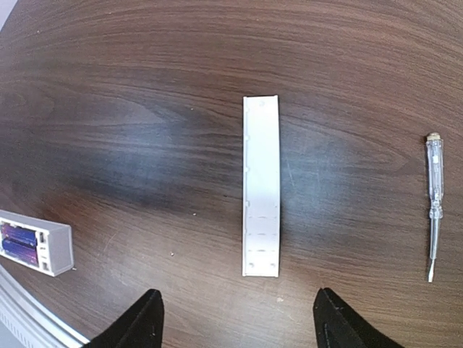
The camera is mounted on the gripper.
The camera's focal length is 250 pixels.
- What does the white cover strip at <261, 154> measure across?
- roughly 2.9 cm
- Along whichever side is longest, how long is the white cover strip at <261, 154>?
- roughly 15.0 cm
- So how far away from us is the screwdriver at <435, 143> in this picture?
- roughly 16.3 cm
